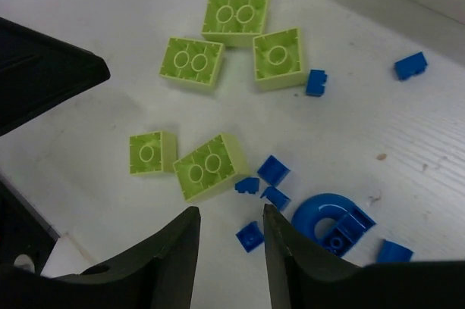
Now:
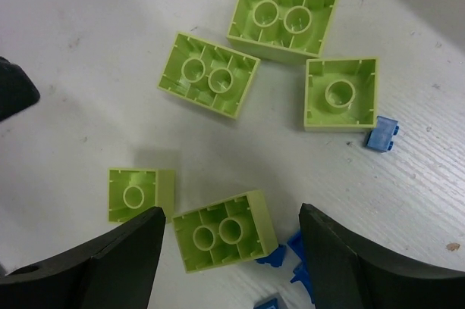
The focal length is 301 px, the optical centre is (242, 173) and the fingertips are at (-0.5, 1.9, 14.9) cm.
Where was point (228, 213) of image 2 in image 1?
[210, 151]
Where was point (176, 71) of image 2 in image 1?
[170, 62]
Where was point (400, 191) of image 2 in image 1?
[337, 123]
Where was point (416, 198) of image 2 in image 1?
[349, 126]
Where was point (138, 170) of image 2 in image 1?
[148, 133]
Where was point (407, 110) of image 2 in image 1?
[334, 64]
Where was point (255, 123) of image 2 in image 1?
[229, 92]
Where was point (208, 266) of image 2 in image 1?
[199, 192]
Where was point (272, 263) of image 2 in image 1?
[249, 190]
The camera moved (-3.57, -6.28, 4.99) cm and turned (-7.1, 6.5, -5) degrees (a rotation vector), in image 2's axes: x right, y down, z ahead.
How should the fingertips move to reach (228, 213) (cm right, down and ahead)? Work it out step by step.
Same point in image 1: (210, 151)
Lens distortion: small
Corrected for the turn = (210, 151) rotated by (7.1, -6.5, 5) degrees = (178, 108)
Shift in y = 108 - 213 = -105 px
Pixels from centre = 108 - 173 = -65 px
Depth = (focal length × move down - pixels from centre × move ahead) / shift = (301 × (-6.28) - (-65) × 4.99) / (-105) = (-1890.28 - (-324.35)) / (-105) = -1565.93 / (-105) = 14.9 cm
Right of the camera = (x - centre x) × depth / focal length = (228 - 242) × 14.9 / 301 = -0.7 cm
Down from the camera = (y - centre y) × depth / focal length = (213 - 173) × 14.9 / 301 = 2.0 cm
From the fingertips = (right, down, depth) - fingertips = (-0.7, 2.0, 14.9) - (-0.5, 1.9, 14.9) = (-0.2, 0.1, 0.0) cm
Between the fingers? yes
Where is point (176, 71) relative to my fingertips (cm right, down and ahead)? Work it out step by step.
Same point in image 1: (170, 62)
Lens distortion: small
Corrected for the turn = (170, 62) rotated by (7.1, -6.5, 5) degrees = (140, 4)
Shift in y = 4 - 71 = -67 px
Pixels from centre = 4 - 173 = -169 px
Depth = (focal length × move down - pixels from centre × move ahead) / shift = (301 × (-6.28) - (-169) × 4.99) / (-67) = (-1890.28 - (-843.31)) / (-67) = -1046.97 / (-67) = 15.6 cm
Right of the camera = (x - centre x) × depth / focal length = (176 - 242) × 15.6 / 301 = -3.4 cm
Down from the camera = (y - centre y) × depth / focal length = (71 - 173) × 15.6 / 301 = -5.3 cm
From the fingertips = (right, down, depth) - fingertips = (-3.4, -5.3, 15.6) - (-0.5, 1.9, 14.9) = (-2.9, -7.2, 0.7) cm
Between the fingers? no
